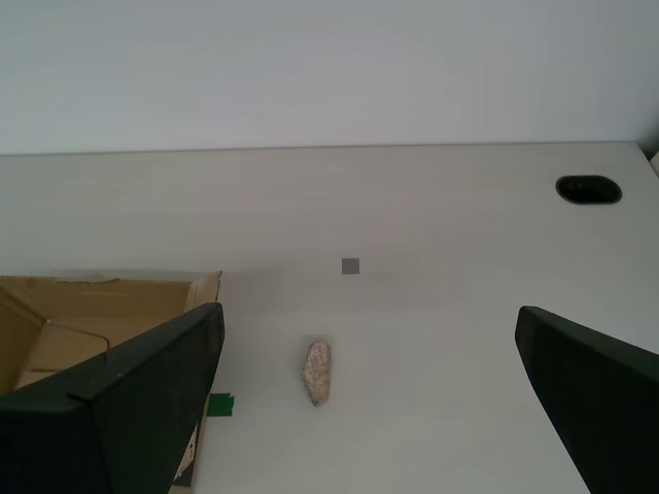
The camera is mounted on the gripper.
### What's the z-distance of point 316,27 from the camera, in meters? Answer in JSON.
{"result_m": 0.506}

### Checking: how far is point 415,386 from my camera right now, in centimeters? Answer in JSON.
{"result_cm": 47.1}

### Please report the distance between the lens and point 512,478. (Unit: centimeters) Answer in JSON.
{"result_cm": 42.0}

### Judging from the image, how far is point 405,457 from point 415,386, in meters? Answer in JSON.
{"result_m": 0.077}

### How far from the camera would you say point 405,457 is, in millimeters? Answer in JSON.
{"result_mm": 432}

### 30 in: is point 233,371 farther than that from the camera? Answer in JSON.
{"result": false}

